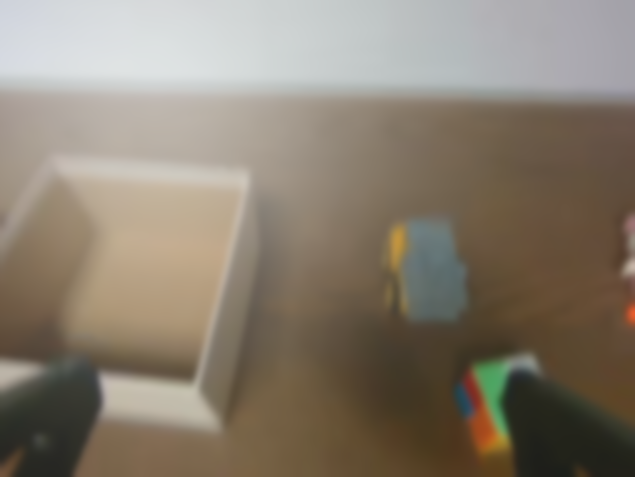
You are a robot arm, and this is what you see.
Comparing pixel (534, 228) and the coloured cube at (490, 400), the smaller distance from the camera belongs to the coloured cube at (490, 400).
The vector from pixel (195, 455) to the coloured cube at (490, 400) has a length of 22.4 cm.
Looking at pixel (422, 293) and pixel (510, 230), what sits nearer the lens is pixel (422, 293).
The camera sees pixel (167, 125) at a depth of 54.4 cm.
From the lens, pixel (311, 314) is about 39.7 cm away.
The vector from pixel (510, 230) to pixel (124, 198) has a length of 38.9 cm.
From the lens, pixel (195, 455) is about 32.6 cm away.
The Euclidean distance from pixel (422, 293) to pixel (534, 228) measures 18.8 cm.
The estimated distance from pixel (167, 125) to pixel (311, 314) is 32.2 cm.
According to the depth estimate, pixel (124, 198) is 39.4 cm from the camera.
